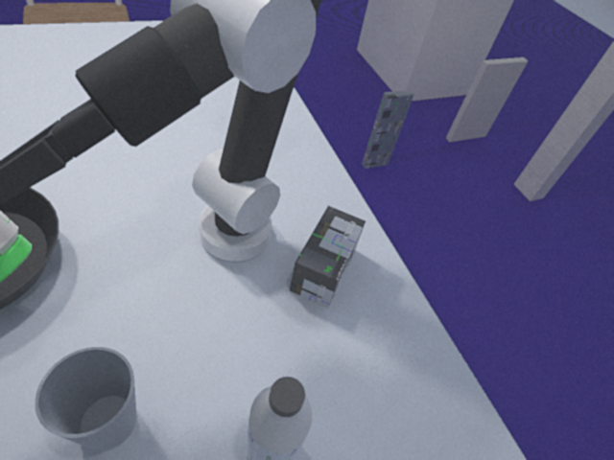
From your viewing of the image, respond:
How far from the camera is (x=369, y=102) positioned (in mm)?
2704

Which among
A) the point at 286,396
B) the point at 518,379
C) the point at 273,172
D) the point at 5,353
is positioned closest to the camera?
the point at 286,396

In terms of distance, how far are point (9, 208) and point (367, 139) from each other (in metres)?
2.03

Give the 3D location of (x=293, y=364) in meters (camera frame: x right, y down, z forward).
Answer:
(-0.018, 0.177, 0.563)

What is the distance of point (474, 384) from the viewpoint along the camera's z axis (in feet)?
1.91

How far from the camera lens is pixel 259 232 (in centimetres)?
65.5

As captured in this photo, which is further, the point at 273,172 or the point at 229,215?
the point at 273,172

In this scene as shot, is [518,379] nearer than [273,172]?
No

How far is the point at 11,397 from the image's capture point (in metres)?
0.49

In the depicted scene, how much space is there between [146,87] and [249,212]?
0.901ft

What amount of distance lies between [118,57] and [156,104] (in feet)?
0.14

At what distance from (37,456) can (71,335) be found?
0.459 feet

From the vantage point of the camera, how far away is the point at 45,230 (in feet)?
2.07

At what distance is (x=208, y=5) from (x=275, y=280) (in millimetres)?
398

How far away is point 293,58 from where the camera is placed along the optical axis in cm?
38.2

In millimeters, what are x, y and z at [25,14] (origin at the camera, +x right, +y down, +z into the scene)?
(-1260, -963, 1916)

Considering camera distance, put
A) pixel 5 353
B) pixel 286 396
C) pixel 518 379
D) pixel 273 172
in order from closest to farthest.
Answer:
pixel 286 396, pixel 5 353, pixel 273 172, pixel 518 379

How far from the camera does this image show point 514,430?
1481 millimetres

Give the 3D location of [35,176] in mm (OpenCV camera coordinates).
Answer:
(-188, -37, 297)

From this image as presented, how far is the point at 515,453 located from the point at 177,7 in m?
0.62

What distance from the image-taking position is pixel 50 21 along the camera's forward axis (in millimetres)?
1909

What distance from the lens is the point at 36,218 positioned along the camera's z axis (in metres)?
0.64
